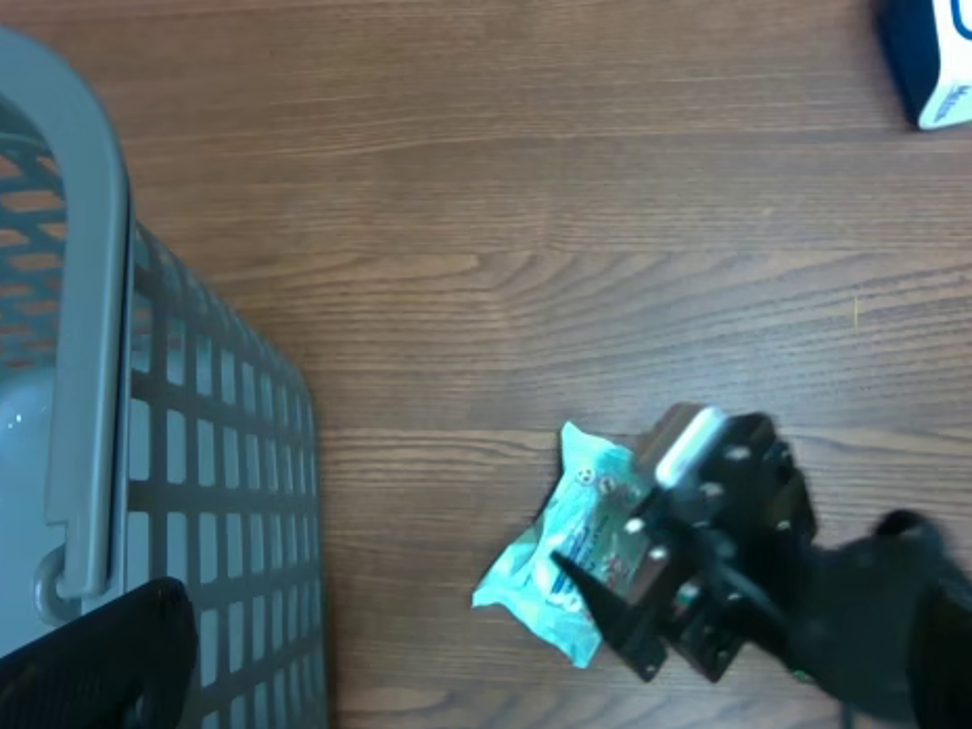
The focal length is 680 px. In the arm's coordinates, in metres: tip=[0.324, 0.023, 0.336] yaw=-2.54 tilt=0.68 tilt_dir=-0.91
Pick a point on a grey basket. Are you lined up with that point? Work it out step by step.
Grey basket: at (93, 414)
Going straight down, the gripper lands at: (562, 550)
Gap right in the image: about -0.115 m
Gap up in the image: about 0.039 m
Image right, in the arm's axes = (cos(yaw), sin(yaw)) = (cos(-2.54), sin(-2.54)) = (-0.824, -0.566)
Image up, in the arm's axes = (-sin(yaw), cos(yaw)) = (0.566, -0.824)
Move = gap right * image right + gap up * image up = -0.115 * (-0.824, -0.566) + 0.039 * (0.566, -0.824) = (0.117, 0.033) m
New position = tip + move = (0.324, 0.023) + (0.117, 0.033) = (0.441, 0.056) m
Length of the move = sqrt(0.117^2 + 0.033^2) = 0.122 m
Lined up (within 0.02 m)? 0.122 >= 0.02, so no
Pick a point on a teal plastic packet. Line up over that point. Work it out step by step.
Teal plastic packet: at (575, 529)
Going straight down, the gripper lands at: (562, 550)
Gap right in the image: about 0.009 m
Gap up in the image: about 0.013 m
Image right, in the arm's axes = (cos(yaw), sin(yaw)) = (cos(-2.54), sin(-2.54)) = (-0.824, -0.566)
Image up, in the arm's axes = (-sin(yaw), cos(yaw)) = (0.566, -0.824)
Move = gap right * image right + gap up * image up = 0.009 * (-0.824, -0.566) + 0.013 * (0.566, -0.824) = (0.000, -0.016) m
New position = tip + move = (0.324, 0.023) + (0.000, -0.016) = (0.324, 0.007) m
Length of the move = sqrt(0.000^2 + (-0.016)^2) = 0.016 m
Already lined up (within 0.02 m)? 0.016 < 0.02, so yes
